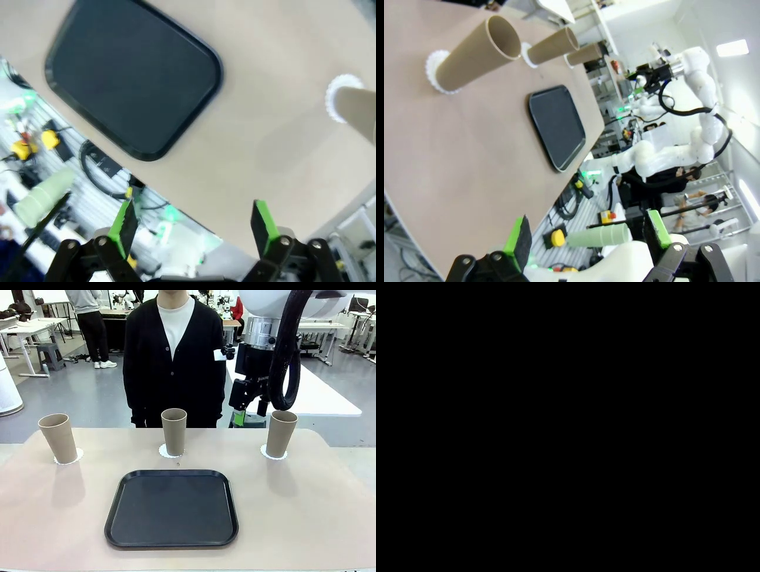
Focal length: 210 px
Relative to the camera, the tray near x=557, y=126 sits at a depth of 0.73 m.
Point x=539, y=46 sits 0.65 m from the camera.
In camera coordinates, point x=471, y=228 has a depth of 0.33 m.
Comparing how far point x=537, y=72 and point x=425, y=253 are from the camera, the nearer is point x=425, y=253.
